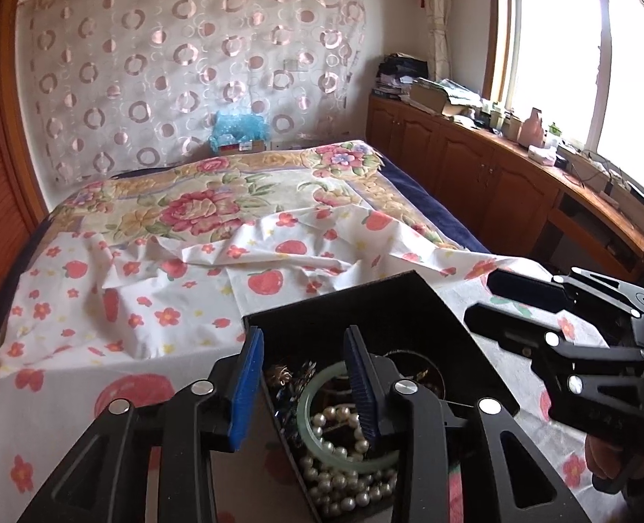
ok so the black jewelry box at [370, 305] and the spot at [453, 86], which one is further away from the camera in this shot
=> the spot at [453, 86]
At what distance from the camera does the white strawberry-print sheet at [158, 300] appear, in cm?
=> 53.5 centimetres
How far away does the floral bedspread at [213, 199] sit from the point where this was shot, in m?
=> 0.921 metres
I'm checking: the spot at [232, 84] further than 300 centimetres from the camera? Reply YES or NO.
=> NO
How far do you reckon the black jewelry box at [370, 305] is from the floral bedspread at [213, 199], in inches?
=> 34.3 inches
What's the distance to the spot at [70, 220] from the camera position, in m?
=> 0.695 metres
